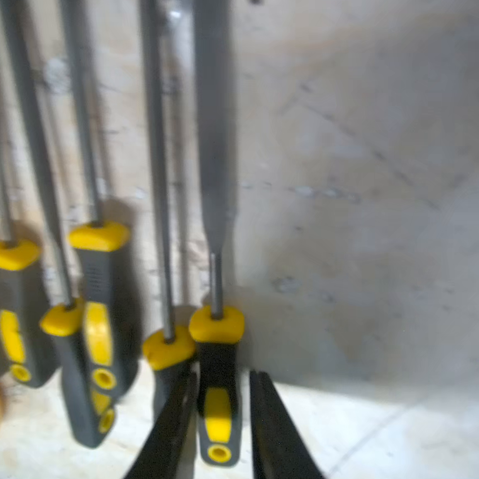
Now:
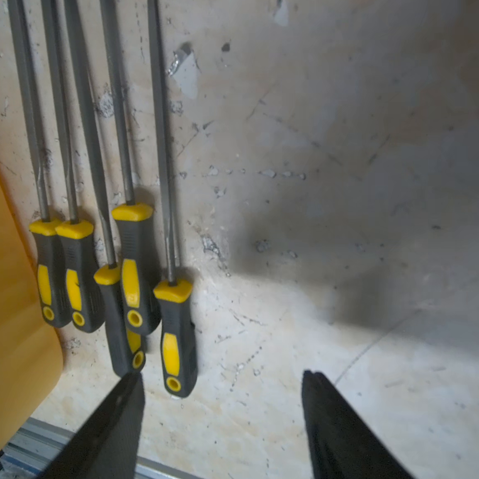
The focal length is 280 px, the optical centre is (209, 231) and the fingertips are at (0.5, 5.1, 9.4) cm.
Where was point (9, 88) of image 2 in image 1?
out of view
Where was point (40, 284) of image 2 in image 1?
out of view
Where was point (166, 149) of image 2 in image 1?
[152, 149]
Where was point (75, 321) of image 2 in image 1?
[15, 375]
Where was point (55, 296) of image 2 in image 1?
out of view
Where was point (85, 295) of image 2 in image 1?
[30, 344]
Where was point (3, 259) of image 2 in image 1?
out of view
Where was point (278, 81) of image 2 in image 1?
[335, 58]
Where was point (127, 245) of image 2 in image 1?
[91, 283]
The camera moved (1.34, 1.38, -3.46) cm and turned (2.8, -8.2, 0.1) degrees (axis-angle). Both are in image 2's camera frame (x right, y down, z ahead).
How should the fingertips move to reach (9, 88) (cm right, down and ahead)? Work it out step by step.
In image 1: out of view, so can't triangulate
Depth ≈ 13.6 cm
Right of the camera ≈ -9.8 cm
Down from the camera ≈ -6.5 cm
Offset = (right, down, depth) - fingertips = (-9.8, -6.5, 13.6) - (0.5, 5.1, 9.4) = (-10.3, -11.6, 4.2) cm
Between the fingers? no
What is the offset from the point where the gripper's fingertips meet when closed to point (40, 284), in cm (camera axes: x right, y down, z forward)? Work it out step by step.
In image 1: out of view, so can't triangulate
Depth ≈ 15.5 cm
Right of the camera ≈ -9.5 cm
Down from the camera ≈ 2.7 cm
Offset = (right, down, depth) - fingertips = (-9.5, 2.7, 15.5) - (0.5, 5.1, 9.4) = (-10.0, -2.4, 6.1) cm
Between the fingers? no
